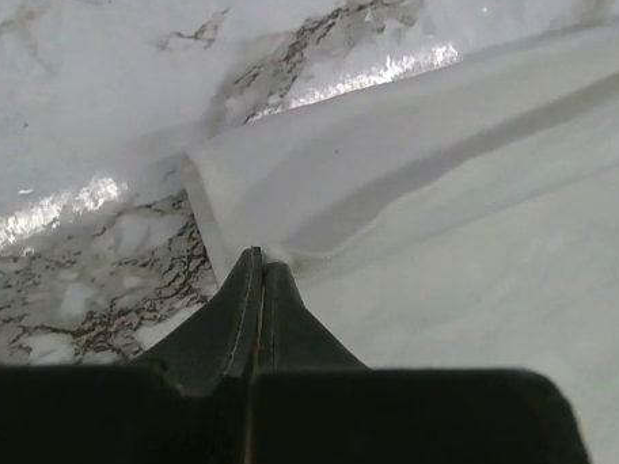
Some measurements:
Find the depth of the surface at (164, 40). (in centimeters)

21.7 centimeters.

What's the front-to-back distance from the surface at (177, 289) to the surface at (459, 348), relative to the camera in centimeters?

4.3 centimeters.

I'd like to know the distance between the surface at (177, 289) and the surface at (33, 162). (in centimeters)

7.8 centimeters.

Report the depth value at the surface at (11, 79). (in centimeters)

20.2 centimeters.

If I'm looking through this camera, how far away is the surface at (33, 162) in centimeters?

20.8 centimeters.

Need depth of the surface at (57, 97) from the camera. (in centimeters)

20.8 centimeters.

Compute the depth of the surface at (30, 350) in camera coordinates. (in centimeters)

21.6 centimeters.

